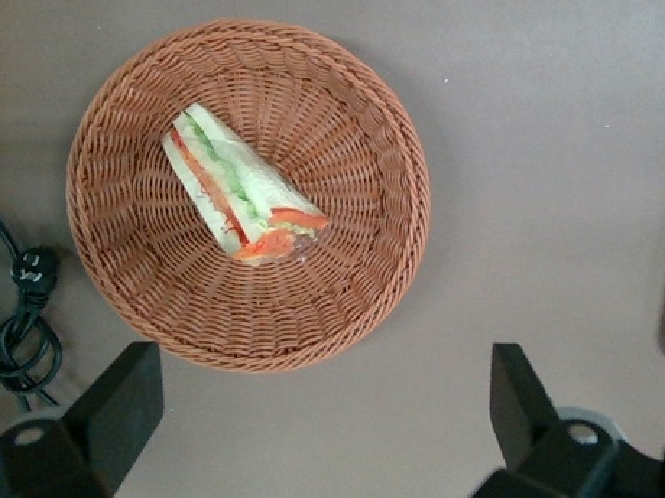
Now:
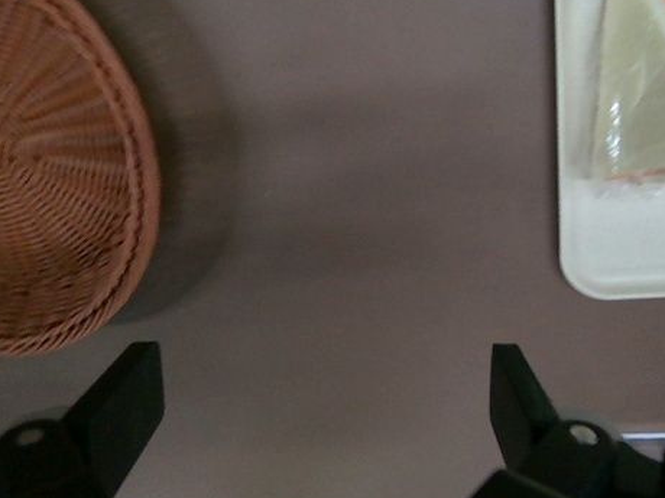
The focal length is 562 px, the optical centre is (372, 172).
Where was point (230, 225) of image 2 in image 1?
[430, 283]
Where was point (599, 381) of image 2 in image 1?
out of view
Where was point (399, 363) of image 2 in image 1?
hidden
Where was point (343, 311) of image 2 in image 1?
hidden
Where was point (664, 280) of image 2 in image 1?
out of view
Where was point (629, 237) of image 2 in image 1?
out of view
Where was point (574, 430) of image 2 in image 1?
on the gripper
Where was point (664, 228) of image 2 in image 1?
out of view
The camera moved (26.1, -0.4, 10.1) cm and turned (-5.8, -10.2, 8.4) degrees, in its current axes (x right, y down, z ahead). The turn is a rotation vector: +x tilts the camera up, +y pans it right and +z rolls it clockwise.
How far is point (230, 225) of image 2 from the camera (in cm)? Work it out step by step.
Same point in image 1: (430, 283)
Lens distortion: small
Without the rotation = (430, 283) rotated by (5.8, 10.2, -8.4) degrees = (544, 211)
Disparity in x = 544 − 230 = 314 px
Pixels from centre = 544 − 372 = 172 px
Depth = (focal length × move right − pixels from centre × move ahead) / disparity = (562 × 26.1 − 172 × 10.1) / 314 = (14668.2 − 1737.2) / 314 = 12931 / 314 = 41.2 cm
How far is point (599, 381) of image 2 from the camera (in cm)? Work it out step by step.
Same point in image 1: out of view, so can't triangulate
Depth ≈ 41.5 cm
